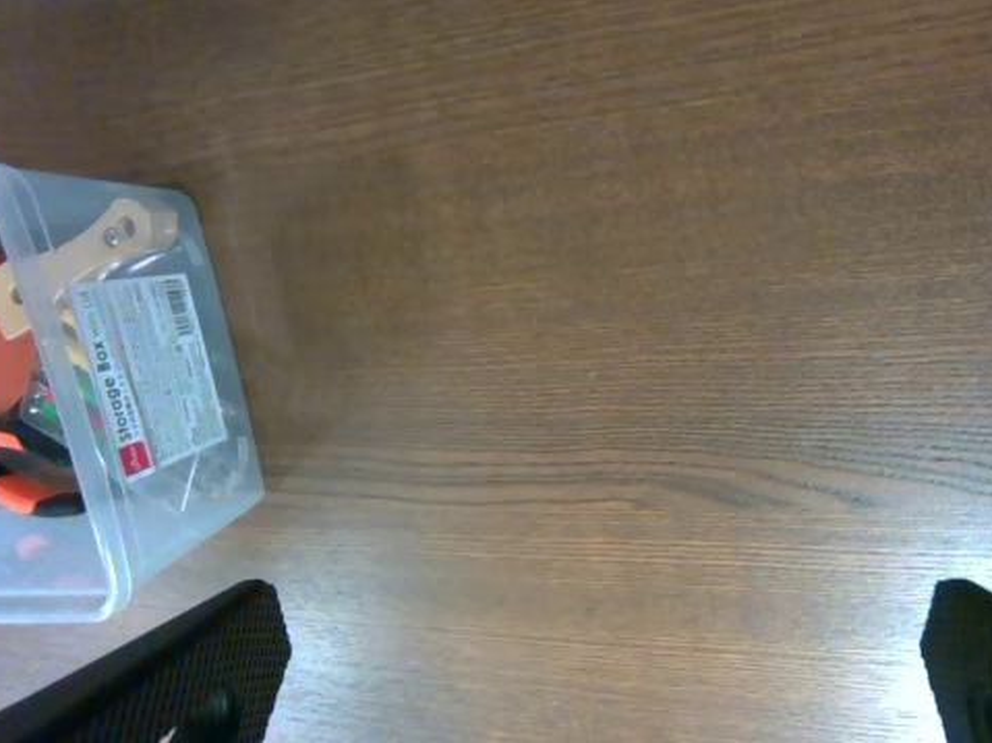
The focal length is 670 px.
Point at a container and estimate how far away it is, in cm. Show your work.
Location: (98, 299)
Opposite edges: (101, 183), (101, 617)
Size in the image = 617 − 183 = 434 px
Physical size ≈ 17.7 cm
Distance from the camera = focal length × physical size / size in the image = 670 × 17.7 / 434 = 27.3 cm
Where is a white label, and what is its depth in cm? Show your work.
Location: (139, 332)
Opposite edges: (126, 280), (174, 459)
Size in the image = √((174 − 126)² + (459 − 280)²) = 185 px
Physical size ≈ 7.9 cm
Distance from the camera = focal length × physical size / size in the image = 670 × 7.9 / 185 = 28.6 cm
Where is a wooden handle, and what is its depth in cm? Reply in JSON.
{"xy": [135, 228], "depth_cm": 28.9}
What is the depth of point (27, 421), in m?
0.36
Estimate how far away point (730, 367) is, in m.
0.29
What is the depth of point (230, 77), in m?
0.31
